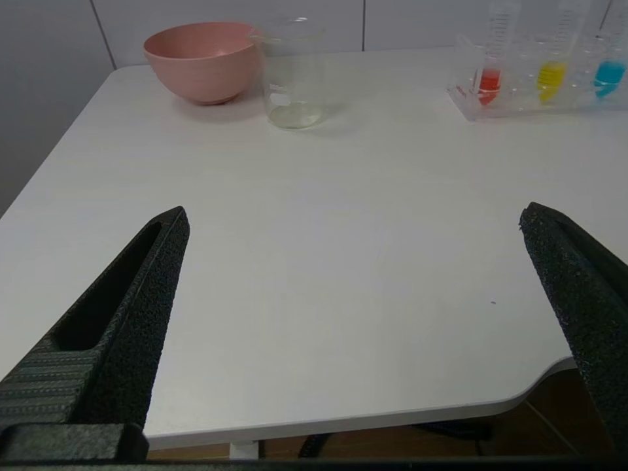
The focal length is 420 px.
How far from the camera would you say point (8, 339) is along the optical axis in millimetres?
302

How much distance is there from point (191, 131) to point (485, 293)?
37.1 cm

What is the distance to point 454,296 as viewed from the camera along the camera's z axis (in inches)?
12.18

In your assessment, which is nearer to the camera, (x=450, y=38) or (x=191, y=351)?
(x=191, y=351)

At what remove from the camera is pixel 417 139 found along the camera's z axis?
0.464 meters

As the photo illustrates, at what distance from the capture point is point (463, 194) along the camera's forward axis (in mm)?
393

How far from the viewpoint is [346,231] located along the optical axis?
1.200 feet

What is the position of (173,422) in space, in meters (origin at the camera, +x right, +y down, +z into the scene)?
(-0.084, 0.112, 0.254)

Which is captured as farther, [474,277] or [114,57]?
[114,57]

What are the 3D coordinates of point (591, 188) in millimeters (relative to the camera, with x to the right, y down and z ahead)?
(263, -44, 391)

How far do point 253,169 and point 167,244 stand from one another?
0.346 metres

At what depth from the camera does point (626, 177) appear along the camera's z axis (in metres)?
0.401

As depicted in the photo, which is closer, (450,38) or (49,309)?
(49,309)

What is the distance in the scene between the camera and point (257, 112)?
527mm

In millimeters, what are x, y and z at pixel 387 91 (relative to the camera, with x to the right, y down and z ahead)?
(97, -189, 550)

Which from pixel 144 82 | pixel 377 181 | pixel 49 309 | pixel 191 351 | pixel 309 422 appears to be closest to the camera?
pixel 309 422

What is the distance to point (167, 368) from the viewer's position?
0.918 ft

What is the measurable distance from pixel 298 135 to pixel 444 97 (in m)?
0.202

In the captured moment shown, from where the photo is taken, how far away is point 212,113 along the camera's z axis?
0.529 metres

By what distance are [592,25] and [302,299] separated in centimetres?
70.4

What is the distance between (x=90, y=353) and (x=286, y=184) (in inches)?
13.87

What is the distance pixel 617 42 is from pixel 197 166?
20.13 inches

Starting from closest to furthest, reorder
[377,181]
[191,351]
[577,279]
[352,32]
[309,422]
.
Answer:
[577,279] → [309,422] → [191,351] → [377,181] → [352,32]
